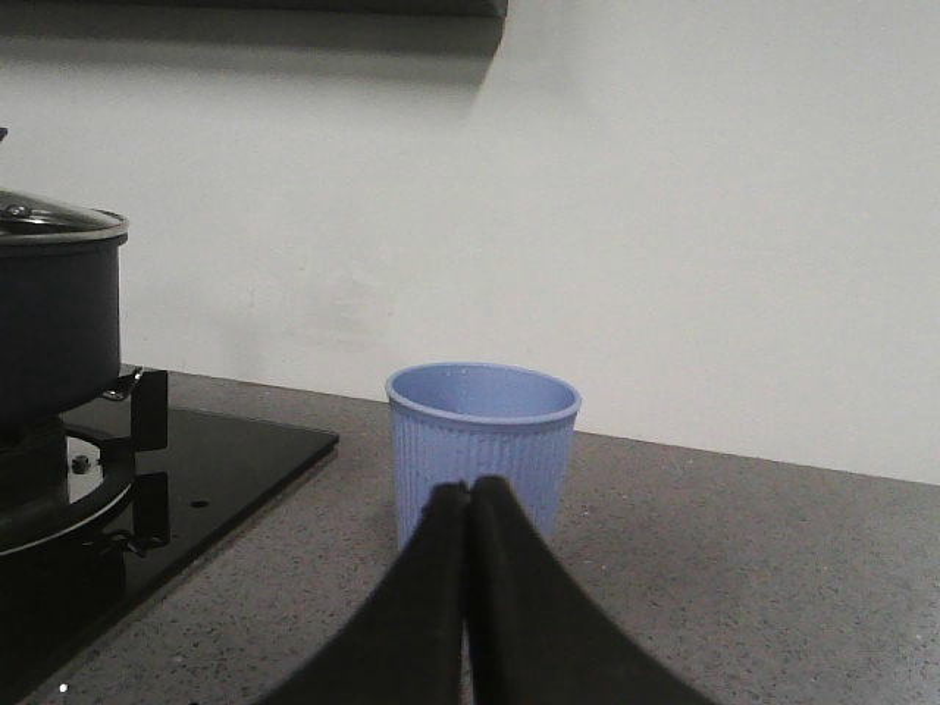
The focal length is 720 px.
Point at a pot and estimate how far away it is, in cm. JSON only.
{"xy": [60, 345], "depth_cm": 34.9}
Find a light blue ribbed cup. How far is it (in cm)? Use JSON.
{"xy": [467, 419], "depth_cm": 25.8}
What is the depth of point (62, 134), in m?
0.62
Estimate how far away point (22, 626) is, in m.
0.29
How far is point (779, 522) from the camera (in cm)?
44.5
